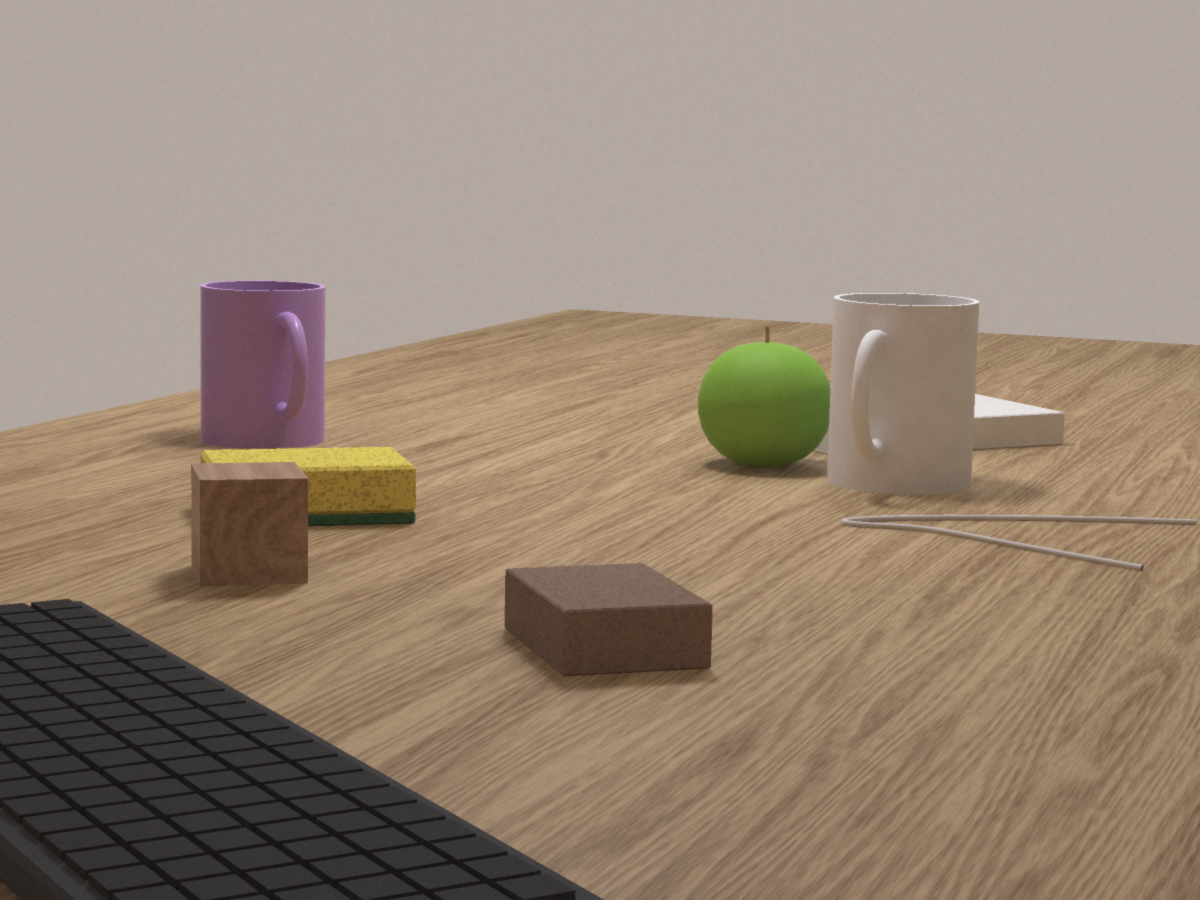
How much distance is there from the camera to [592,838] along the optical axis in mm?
768

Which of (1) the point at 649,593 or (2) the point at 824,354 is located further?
(2) the point at 824,354

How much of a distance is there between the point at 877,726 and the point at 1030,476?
2.040 feet

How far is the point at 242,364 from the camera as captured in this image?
5.046 feet

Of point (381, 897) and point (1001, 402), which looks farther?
point (1001, 402)

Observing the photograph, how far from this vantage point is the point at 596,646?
0.976m

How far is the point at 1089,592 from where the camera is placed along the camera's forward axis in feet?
3.808

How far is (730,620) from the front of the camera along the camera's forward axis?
1083 mm

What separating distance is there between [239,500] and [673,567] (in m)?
0.215

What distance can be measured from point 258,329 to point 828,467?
365 millimetres

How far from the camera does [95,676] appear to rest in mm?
890

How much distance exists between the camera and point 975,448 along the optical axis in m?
1.607

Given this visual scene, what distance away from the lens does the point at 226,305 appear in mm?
1536

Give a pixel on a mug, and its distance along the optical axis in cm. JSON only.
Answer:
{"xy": [902, 393], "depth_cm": 141.9}

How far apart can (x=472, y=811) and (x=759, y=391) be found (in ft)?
2.337

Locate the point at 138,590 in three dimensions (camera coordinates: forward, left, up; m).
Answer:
(1.118, 0.209, -0.064)

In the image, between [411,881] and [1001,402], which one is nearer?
[411,881]

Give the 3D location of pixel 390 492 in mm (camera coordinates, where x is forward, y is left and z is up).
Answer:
(1293, 110, -22)
